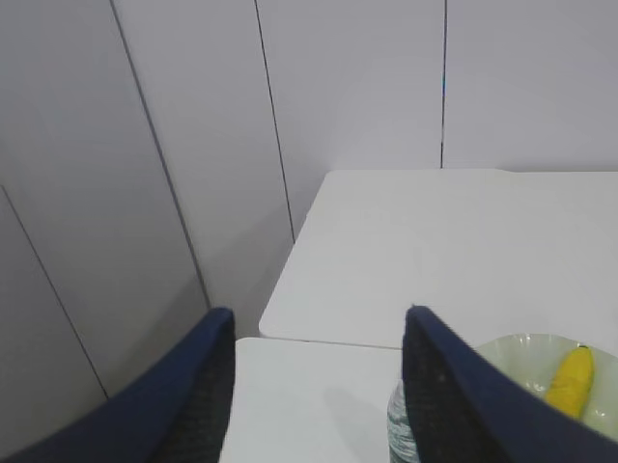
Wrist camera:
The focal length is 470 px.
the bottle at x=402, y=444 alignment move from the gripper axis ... right: 8.1 cm, down: 28.3 cm
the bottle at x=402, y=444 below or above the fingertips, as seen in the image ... below
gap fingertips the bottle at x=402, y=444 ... 37.7 cm
